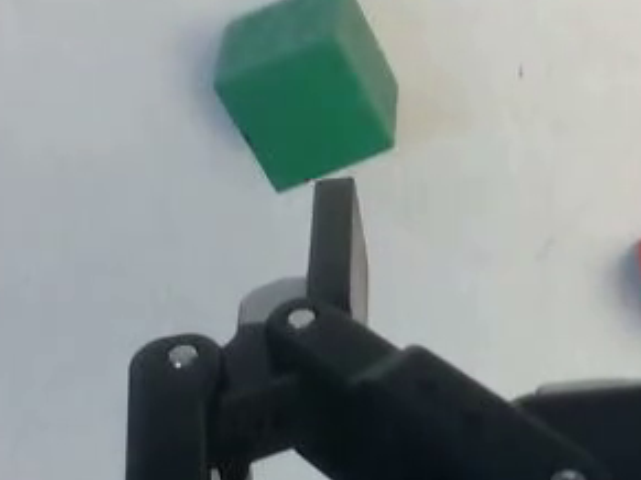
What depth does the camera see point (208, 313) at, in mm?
612
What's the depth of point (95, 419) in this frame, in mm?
655
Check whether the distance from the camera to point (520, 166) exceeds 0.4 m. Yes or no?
yes
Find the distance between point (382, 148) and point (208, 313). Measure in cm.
15.1
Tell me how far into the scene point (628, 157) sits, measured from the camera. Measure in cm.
54.8
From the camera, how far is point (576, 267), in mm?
581
